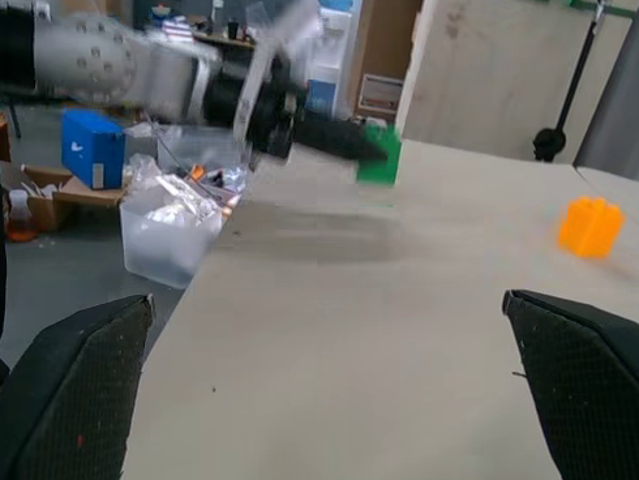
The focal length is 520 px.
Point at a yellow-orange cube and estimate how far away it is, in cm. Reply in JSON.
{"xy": [594, 222], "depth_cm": 42.2}
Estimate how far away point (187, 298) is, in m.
0.283
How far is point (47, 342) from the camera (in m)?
0.073
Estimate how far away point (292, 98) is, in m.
0.368
